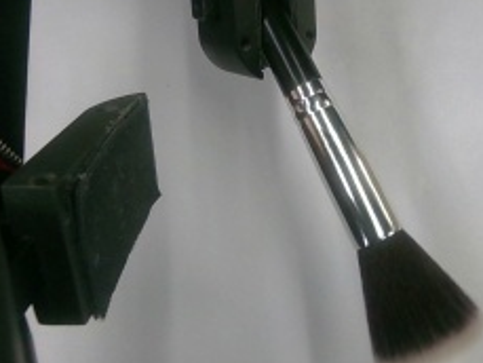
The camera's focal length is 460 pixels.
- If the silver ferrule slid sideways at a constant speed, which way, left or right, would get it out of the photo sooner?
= right
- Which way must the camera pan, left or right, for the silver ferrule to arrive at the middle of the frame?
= right
